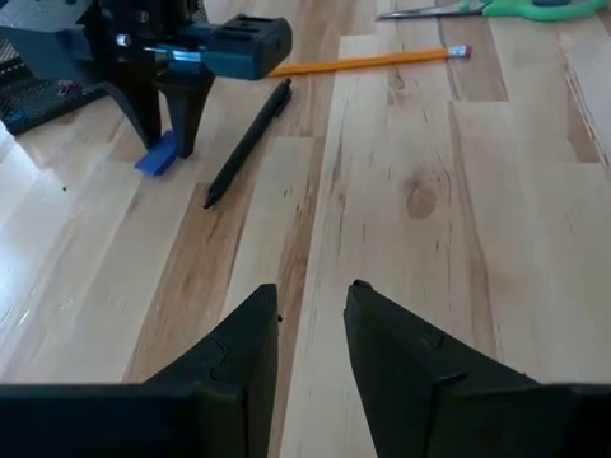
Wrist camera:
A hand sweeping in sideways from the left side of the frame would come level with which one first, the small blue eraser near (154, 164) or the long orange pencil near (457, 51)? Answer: the small blue eraser
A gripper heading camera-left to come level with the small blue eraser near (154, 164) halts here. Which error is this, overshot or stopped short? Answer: stopped short
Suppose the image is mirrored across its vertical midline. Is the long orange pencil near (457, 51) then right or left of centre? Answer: left
